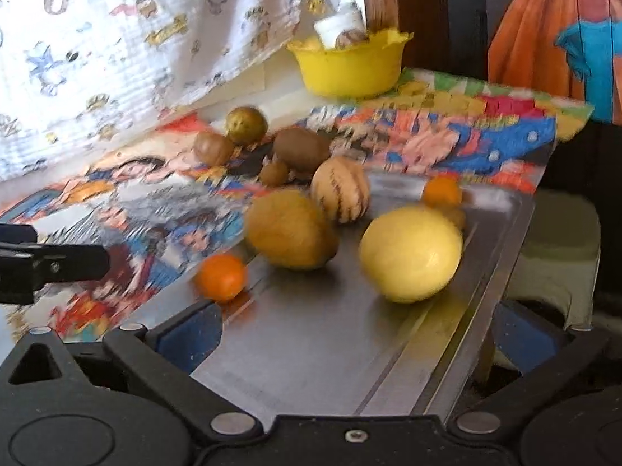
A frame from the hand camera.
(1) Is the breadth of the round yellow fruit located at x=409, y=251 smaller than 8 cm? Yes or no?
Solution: yes
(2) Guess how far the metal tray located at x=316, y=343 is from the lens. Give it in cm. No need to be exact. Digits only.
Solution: 23
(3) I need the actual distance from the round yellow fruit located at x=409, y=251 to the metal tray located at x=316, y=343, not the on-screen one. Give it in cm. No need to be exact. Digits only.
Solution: 7
